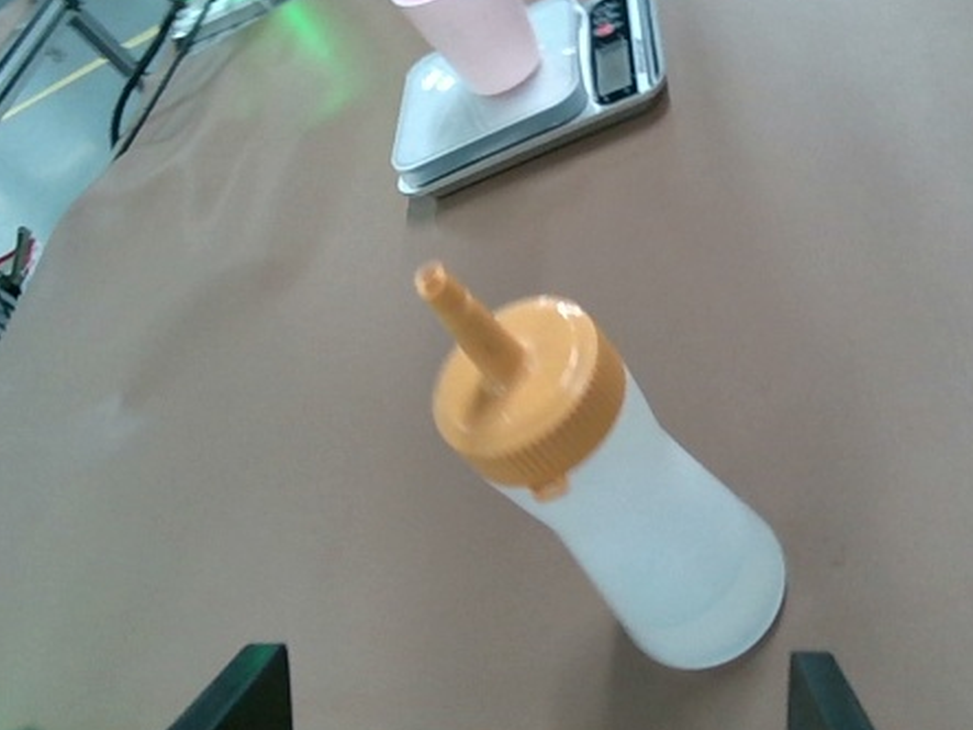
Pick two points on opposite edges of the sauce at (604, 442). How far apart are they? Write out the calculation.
Real size ≈ 4.5 cm
Endpoints: (530, 511), (646, 404)
Size in the image = √((646 − 530)² + (511 − 404)²) = 158 px
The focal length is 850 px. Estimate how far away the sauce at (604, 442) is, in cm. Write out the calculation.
Distance = focal length × real size ÷ size in the image = 850 × 4.5 ÷ 158 = 24.2 cm
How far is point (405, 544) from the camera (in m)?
0.43
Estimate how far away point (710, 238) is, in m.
0.46
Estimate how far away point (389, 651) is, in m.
0.40
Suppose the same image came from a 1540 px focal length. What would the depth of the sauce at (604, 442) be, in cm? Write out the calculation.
Distance = focal length × real size ÷ size in the image = 1540 × 4.5 ÷ 158 = 43.9 cm
